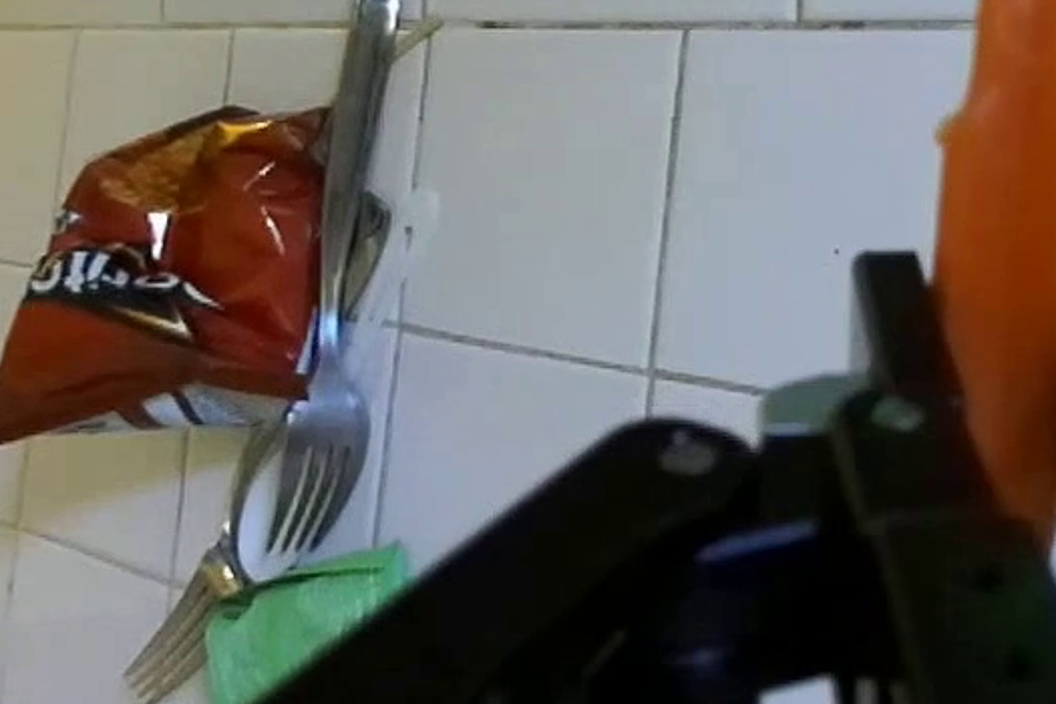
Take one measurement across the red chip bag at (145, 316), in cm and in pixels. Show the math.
Actual size ≈ 10.2 cm
Opposite edges: (126, 145), (158, 427)
Size in pixels = √((158 − 126)² + (427 − 145)²) = 284 px
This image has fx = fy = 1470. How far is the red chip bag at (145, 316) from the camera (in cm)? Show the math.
Depth = focal length × actual size ÷ size in pixels = 1470 × 10.2 ÷ 284 = 52.8 cm
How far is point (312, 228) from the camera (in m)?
0.514
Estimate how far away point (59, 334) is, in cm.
49.0
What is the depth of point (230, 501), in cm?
55.3
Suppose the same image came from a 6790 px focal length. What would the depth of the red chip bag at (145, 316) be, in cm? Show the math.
Depth = focal length × actual size ÷ size in pixels = 6790 × 10.2 ÷ 284 = 243.9 cm
